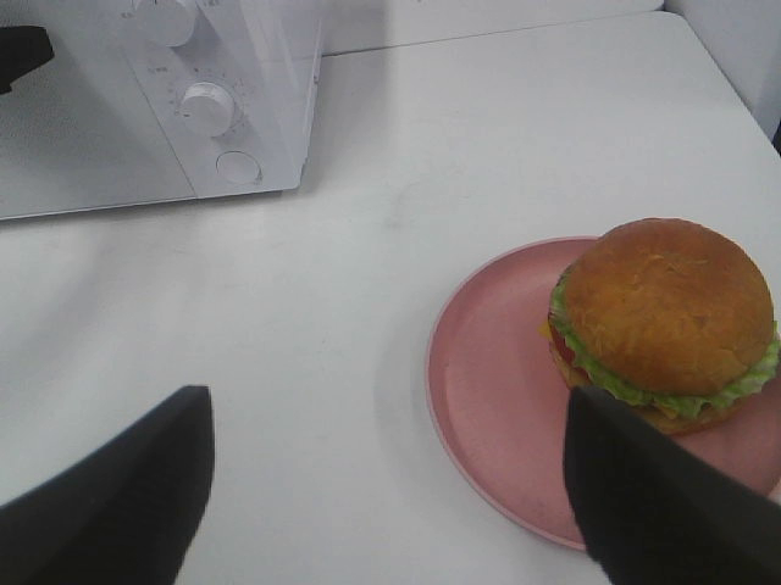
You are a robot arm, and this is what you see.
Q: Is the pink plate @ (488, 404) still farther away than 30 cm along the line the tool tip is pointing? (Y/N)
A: N
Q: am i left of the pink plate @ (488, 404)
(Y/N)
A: Y
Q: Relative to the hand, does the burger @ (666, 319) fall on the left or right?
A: right
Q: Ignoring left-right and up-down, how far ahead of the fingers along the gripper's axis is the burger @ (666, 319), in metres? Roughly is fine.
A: 0.17
